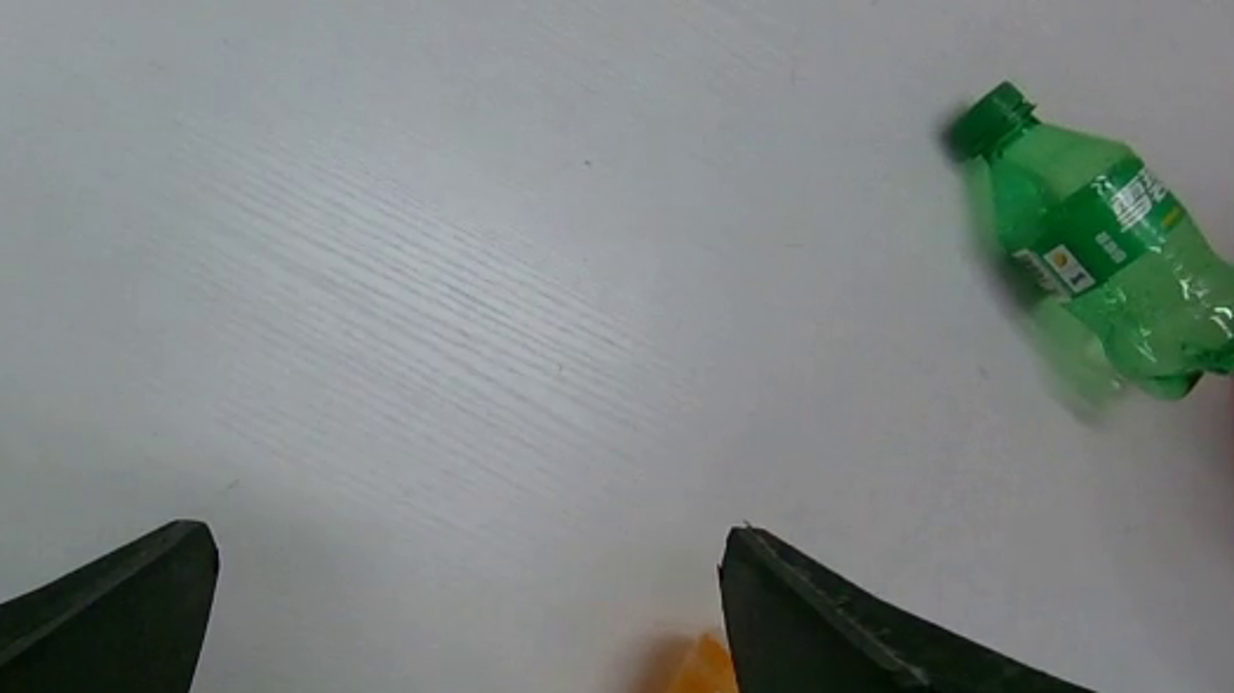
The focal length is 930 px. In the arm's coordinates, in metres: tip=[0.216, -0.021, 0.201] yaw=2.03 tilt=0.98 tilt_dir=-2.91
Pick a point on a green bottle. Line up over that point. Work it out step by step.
Green bottle: at (1108, 245)
Where the gripper would land: (318, 518)
Offset right in the picture ≈ 0.321 m
Offset up in the picture ≈ 0.114 m
Picture right, in the arm's axes = (cos(yaw), sin(yaw)) = (cos(2.03), sin(2.03)) = (-0.443, 0.896)
Picture up, in the arm's axes = (-sin(yaw), cos(yaw)) = (-0.896, -0.443)
Move = offset right × picture right + offset up × picture up = 0.321 × (-0.443, 0.896) + 0.114 × (-0.896, -0.443) = (-0.244, 0.237) m
New position = tip + move = (0.216, -0.021) + (-0.244, 0.237) = (-0.028, 0.216) m
Length of the move = √((-0.244)² + 0.237²) = 0.340 m
Lined up before moving (within 0.02 m)? 0.340 ≥ 0.02, so no
